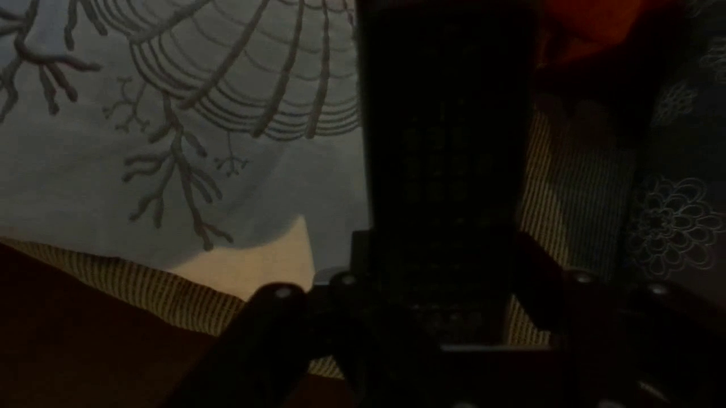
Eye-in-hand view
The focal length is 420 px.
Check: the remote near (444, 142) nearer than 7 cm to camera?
Nope.
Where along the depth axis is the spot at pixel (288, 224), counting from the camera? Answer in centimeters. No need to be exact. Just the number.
23
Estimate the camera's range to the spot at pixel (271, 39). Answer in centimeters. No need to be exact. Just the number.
23
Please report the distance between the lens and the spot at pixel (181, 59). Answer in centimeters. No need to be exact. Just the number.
21
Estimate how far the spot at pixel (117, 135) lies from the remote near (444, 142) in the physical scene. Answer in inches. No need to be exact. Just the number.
7
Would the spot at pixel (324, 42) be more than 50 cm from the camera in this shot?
Nope.
